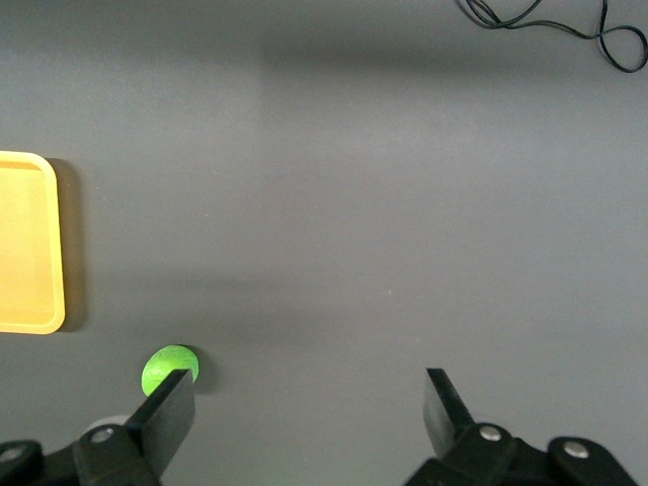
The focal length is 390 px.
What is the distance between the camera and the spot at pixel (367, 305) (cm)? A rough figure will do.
Approximately 59cm.

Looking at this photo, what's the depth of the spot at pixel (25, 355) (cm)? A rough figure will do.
Roughly 62cm from the viewpoint.

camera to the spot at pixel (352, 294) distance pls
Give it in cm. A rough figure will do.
Roughly 59cm.

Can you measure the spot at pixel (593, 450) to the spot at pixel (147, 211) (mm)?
Estimated: 588mm.

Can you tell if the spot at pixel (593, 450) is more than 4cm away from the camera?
Yes

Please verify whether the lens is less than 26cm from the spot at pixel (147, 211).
No

